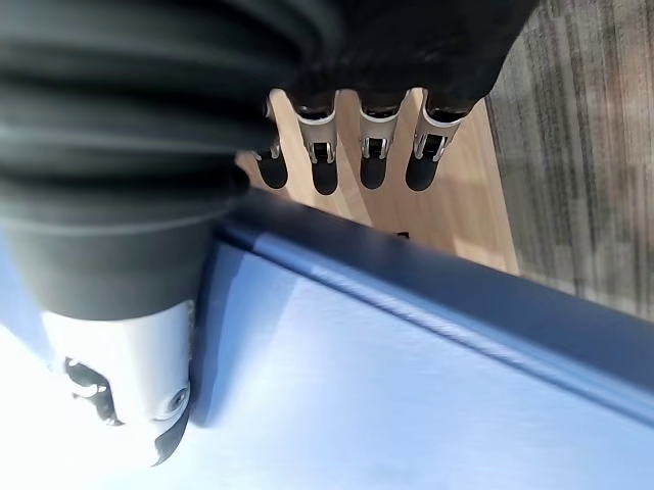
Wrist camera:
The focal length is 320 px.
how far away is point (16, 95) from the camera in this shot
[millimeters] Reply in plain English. About 46 mm from the camera.
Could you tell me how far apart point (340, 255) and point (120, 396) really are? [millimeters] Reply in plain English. My estimate is 79 mm.
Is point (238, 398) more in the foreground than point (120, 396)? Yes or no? No
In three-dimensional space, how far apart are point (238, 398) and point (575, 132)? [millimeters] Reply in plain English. They're about 741 mm apart.
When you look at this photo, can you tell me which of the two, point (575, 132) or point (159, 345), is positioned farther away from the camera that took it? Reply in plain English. Point (575, 132).
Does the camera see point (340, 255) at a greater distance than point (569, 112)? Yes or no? No
